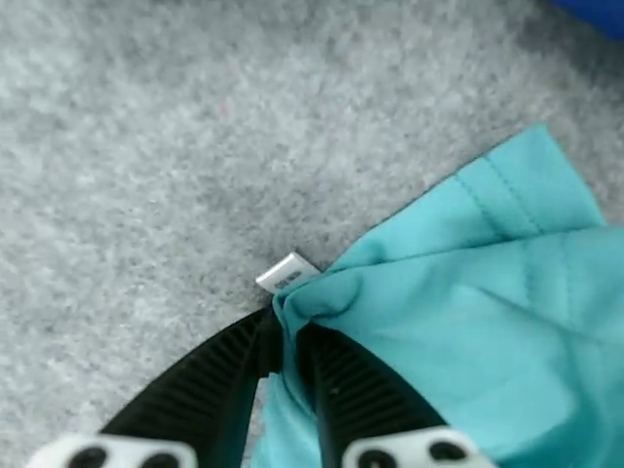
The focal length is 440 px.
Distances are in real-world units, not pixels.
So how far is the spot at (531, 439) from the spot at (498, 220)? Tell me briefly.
About 6.5 centimeters apart.

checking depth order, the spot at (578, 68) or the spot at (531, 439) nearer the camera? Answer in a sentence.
The spot at (578, 68) is closer.

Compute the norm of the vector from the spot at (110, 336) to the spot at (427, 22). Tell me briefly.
About 11.0 centimeters apart.

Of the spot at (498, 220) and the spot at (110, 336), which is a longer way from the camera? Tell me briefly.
The spot at (110, 336), I'd say.

